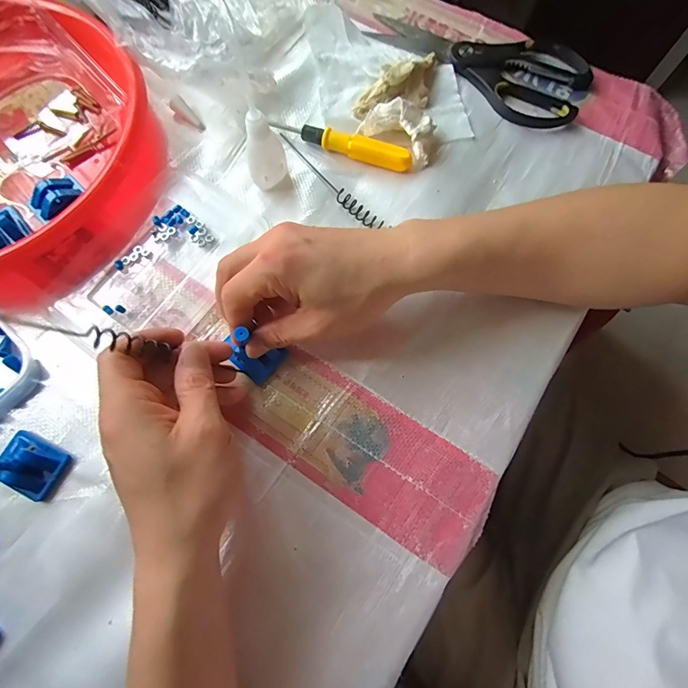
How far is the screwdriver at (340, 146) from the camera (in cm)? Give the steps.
Edges: (269, 123), (412, 163)
Actual size across the line of sight ~ 13.3 cm
Size in pixels = sqrt((412 - 269)**2 + (163 - 123)**2) = 148 px
Focal length ~ 380 px
Distance = focal length * actual size / size in pixels = 380 * 13.3 / 148 = 34.1 cm
